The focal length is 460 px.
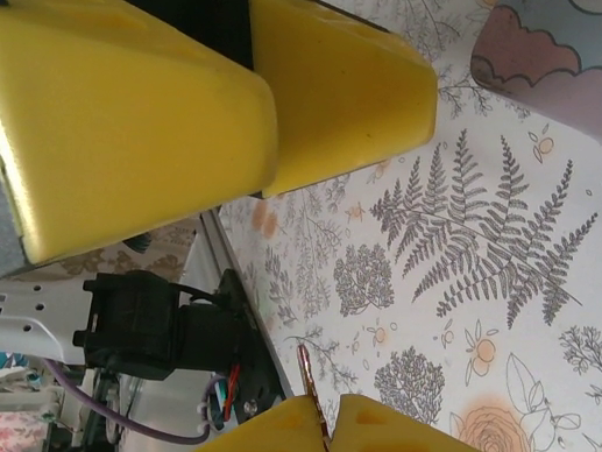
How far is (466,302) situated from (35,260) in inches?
8.11

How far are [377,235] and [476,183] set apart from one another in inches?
3.33

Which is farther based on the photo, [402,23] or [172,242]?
[172,242]

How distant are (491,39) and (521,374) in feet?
0.45

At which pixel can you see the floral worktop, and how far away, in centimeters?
(491,259), 21.9 centimeters

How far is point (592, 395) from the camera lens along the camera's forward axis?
163 millimetres

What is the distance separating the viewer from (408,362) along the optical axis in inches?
10.01

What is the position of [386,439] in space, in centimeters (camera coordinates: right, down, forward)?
(1.4, 3.4, 7.0)

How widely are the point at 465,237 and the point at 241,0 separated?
168mm

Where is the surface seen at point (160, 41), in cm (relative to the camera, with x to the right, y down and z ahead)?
(-1.9, -2.5, 6.4)

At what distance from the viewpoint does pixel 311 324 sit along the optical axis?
35.9cm

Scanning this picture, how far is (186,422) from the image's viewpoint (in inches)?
23.11

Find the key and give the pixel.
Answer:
[307,375]

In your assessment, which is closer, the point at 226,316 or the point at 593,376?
the point at 593,376

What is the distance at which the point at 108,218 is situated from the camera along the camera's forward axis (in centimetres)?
6.3

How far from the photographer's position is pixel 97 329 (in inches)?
14.97

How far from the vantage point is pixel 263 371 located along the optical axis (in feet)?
1.30

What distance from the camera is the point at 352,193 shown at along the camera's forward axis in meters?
0.35

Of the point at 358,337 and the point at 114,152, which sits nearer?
the point at 114,152
